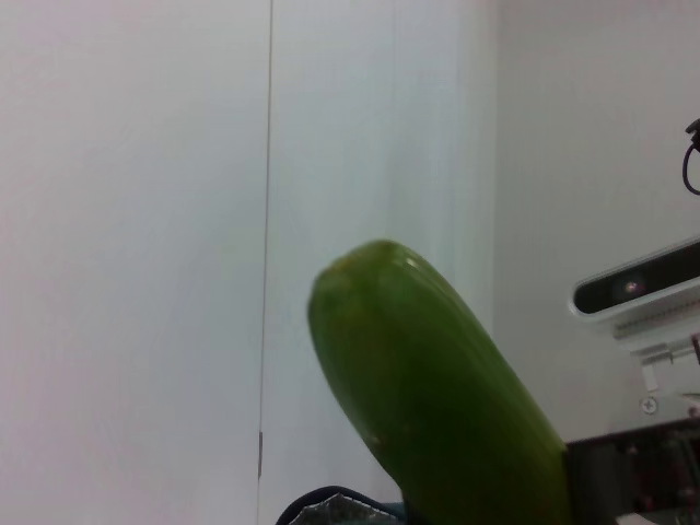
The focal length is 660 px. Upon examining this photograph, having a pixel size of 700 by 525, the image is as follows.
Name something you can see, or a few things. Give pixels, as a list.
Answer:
- cucumber (438,405)

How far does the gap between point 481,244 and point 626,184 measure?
0.356 m

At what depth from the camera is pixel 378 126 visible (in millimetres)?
933

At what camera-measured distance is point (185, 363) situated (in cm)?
54.7

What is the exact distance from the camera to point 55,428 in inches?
16.92

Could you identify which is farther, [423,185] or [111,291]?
[423,185]

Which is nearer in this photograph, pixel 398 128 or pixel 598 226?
pixel 398 128

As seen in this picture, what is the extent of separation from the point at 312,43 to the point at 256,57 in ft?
0.412

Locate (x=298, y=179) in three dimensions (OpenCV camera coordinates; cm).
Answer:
(-4.8, -9.3, 71.9)

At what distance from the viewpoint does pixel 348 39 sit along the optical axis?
839 mm

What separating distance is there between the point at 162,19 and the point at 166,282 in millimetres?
205

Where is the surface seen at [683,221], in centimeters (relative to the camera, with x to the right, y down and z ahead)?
(74.7, -9.7, 147.9)

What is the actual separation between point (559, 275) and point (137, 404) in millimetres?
1285

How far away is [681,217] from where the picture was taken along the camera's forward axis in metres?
1.481

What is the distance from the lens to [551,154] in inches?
63.80

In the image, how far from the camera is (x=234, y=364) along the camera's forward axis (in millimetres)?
612

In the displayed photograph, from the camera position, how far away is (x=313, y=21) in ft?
2.463
